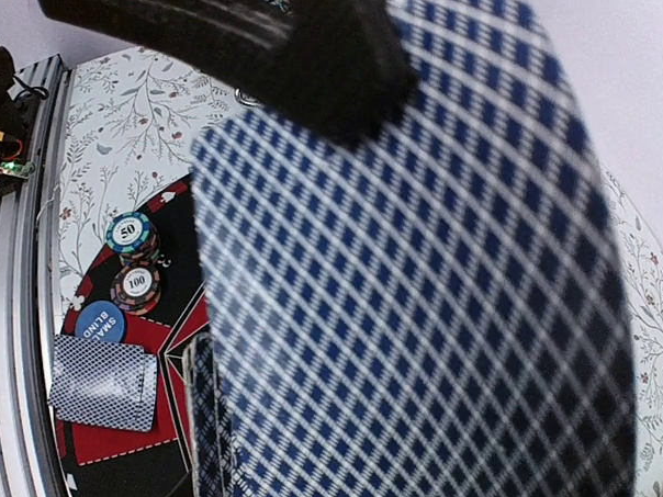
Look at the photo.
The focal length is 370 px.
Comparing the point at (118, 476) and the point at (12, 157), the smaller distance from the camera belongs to the point at (118, 476).
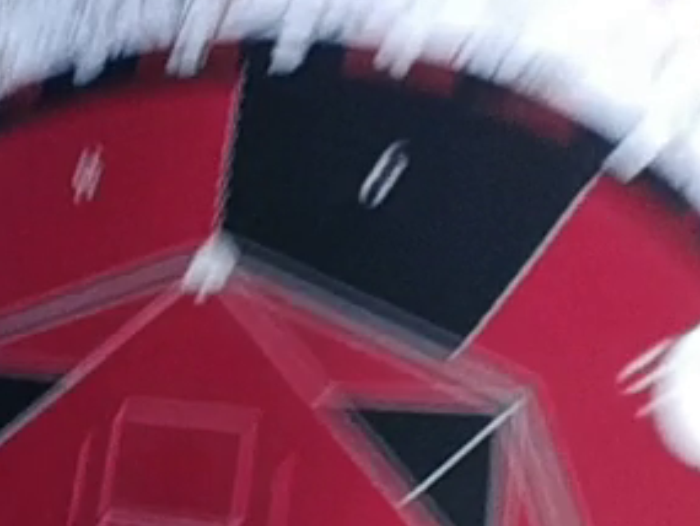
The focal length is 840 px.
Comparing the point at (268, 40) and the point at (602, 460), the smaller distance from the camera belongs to the point at (602, 460).
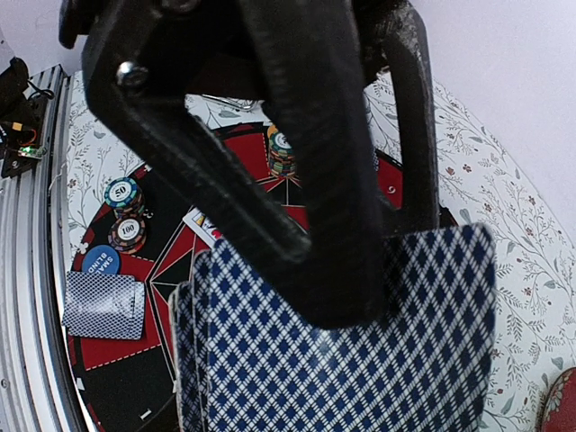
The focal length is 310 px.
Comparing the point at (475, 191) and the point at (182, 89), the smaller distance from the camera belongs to the point at (182, 89).
